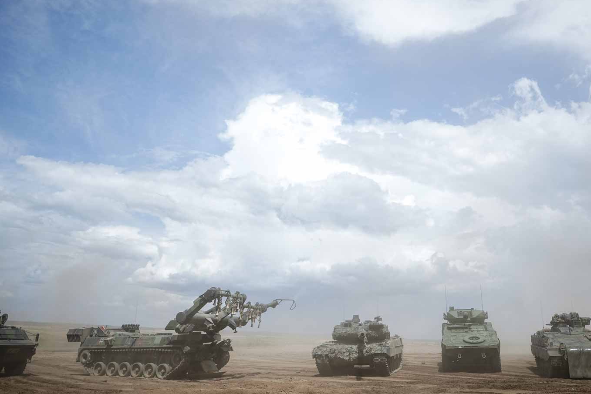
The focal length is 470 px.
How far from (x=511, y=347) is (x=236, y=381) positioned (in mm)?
56306

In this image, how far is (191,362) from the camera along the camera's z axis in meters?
22.9

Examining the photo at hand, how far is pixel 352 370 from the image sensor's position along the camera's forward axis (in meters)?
23.2

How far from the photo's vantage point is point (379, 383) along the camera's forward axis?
1823cm

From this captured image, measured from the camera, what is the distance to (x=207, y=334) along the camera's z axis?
2310 cm

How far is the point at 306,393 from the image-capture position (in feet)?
50.9

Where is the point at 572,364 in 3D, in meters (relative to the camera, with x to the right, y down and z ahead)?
(11.10, 6.72, 18.06)

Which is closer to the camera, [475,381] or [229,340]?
[475,381]

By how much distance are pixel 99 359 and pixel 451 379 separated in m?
16.9

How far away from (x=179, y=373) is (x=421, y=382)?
10909 mm

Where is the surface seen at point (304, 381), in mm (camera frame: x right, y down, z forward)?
(539, 7342, 19769)

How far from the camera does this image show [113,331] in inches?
1049

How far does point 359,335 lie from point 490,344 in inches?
248

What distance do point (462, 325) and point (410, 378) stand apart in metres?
6.08

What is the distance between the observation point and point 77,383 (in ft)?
66.6

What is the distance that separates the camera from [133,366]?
79.7 ft

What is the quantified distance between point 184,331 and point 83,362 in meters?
6.61

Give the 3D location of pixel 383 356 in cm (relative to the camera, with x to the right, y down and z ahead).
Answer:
(412, 714, 2145)

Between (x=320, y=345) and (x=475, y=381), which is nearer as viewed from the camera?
(x=475, y=381)

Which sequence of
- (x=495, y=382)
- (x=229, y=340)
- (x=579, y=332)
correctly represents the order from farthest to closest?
1. (x=229, y=340)
2. (x=579, y=332)
3. (x=495, y=382)

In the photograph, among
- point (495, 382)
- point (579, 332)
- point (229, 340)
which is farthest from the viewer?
point (229, 340)

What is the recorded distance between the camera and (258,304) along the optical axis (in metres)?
23.7
